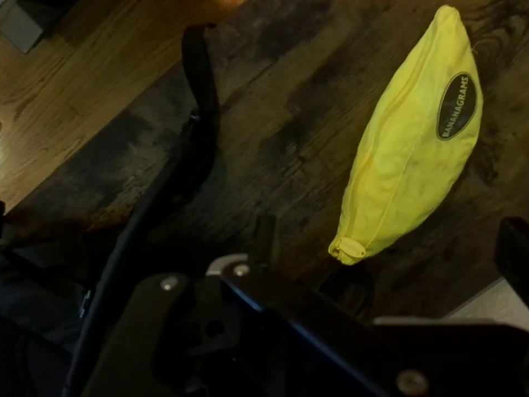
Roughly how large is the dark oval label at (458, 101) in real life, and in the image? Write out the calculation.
True span ≈ 4.9 cm
Opposite edges: (449, 139), (466, 73)
Span in the image = √((466 − 449)² + (139 − 73)²) = 68 px
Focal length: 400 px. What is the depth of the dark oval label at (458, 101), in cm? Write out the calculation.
Depth = focal length × true span / span in the image = 400 × 4.9 / 68 = 28.8 cm
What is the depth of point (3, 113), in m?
1.064
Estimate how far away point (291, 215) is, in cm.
37.9
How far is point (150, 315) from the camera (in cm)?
9.4
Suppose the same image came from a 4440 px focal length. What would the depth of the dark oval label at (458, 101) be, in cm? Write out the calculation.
Depth = focal length × true span / span in the image = 4440 × 4.9 / 68 = 319.9 cm
